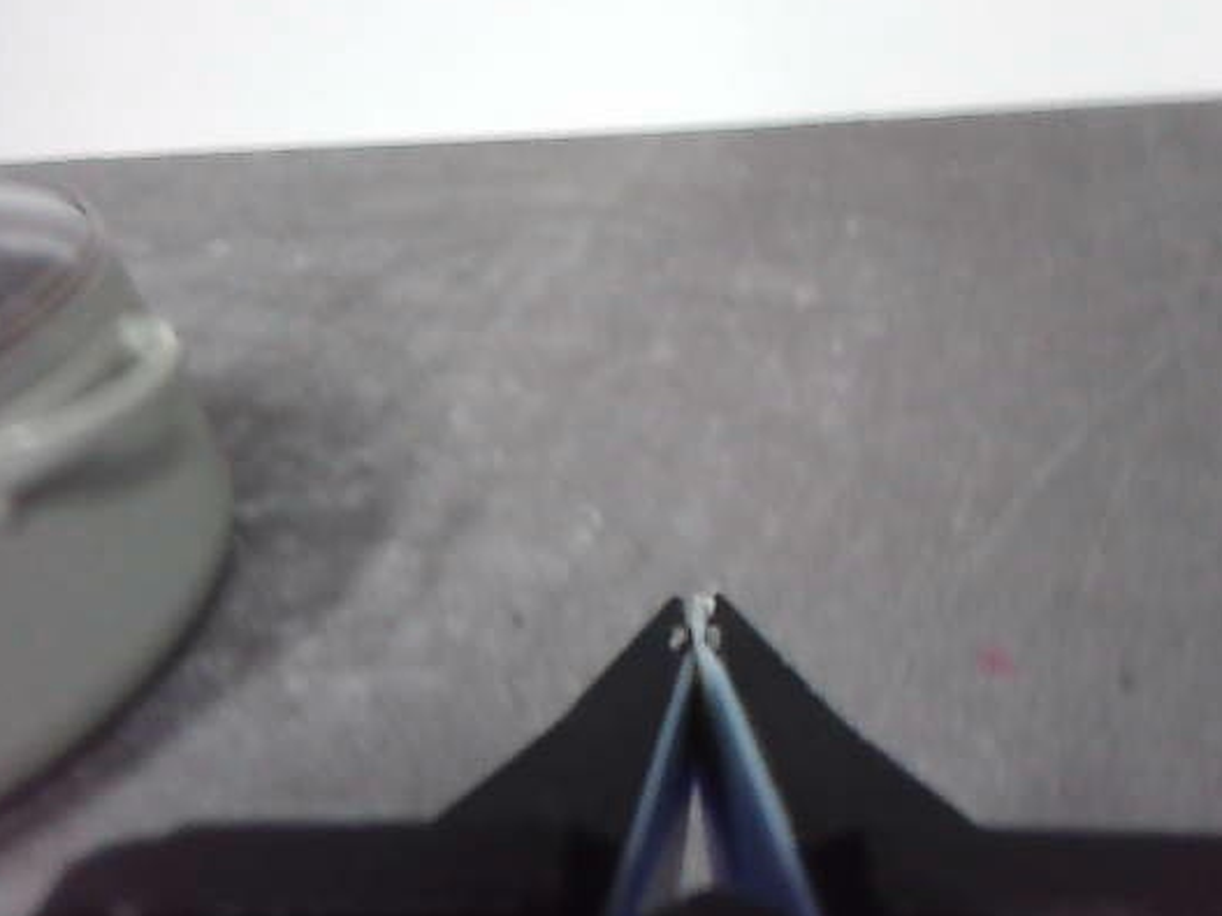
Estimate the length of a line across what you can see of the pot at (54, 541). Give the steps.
Actual span: about 17.4 cm
Edge pixels: (83, 209), (87, 735)
Apparent span = sqrt((87 - 83)^2 + (735 - 209)^2) = 526 px
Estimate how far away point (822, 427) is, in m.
0.43
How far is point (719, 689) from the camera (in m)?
0.10
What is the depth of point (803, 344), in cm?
49.3
